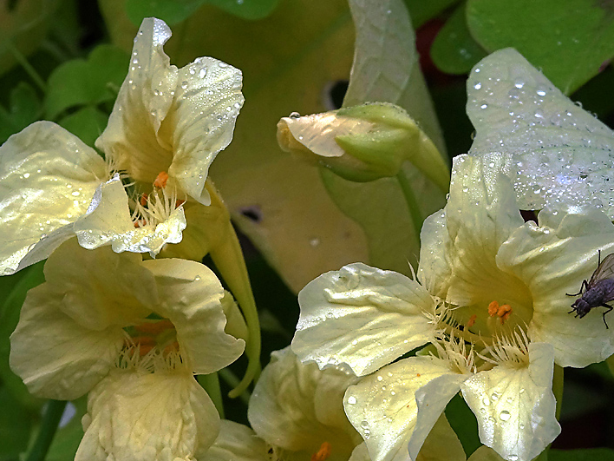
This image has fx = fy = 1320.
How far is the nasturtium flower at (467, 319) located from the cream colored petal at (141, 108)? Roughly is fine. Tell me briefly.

6cm

